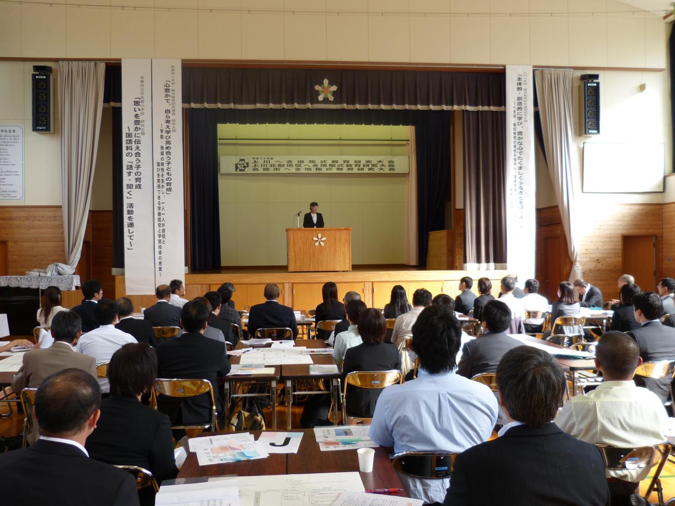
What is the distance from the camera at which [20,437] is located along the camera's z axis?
3.79m

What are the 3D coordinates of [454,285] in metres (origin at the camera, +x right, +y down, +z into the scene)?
(2.14, 0.59, 10.03)

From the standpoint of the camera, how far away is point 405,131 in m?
14.4

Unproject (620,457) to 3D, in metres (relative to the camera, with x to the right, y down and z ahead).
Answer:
(1.04, 0.75, 2.03)

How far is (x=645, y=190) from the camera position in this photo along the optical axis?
10353 mm

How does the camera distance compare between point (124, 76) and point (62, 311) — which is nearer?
point (62, 311)

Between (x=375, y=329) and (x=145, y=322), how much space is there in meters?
2.15

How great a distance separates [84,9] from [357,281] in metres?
6.59

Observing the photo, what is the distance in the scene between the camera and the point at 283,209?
47.0 feet

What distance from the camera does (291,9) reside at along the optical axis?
9.52 meters

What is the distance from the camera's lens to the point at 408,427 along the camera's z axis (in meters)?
2.01

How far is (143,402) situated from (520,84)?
349 inches

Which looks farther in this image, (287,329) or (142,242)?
(142,242)

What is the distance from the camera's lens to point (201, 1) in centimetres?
939

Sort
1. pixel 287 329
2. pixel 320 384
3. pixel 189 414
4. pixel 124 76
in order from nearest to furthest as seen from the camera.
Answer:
1. pixel 189 414
2. pixel 320 384
3. pixel 287 329
4. pixel 124 76

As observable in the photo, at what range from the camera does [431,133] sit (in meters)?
13.4

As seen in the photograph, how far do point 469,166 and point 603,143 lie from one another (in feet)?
8.23

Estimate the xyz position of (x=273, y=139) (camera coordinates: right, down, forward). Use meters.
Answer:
(-1.66, -2.92, 14.03)

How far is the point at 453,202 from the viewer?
1162 cm

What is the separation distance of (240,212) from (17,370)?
10.7 metres

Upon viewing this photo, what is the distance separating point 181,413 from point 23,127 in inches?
324

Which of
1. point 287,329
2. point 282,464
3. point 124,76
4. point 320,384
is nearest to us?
point 282,464

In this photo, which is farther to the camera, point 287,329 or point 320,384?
point 287,329
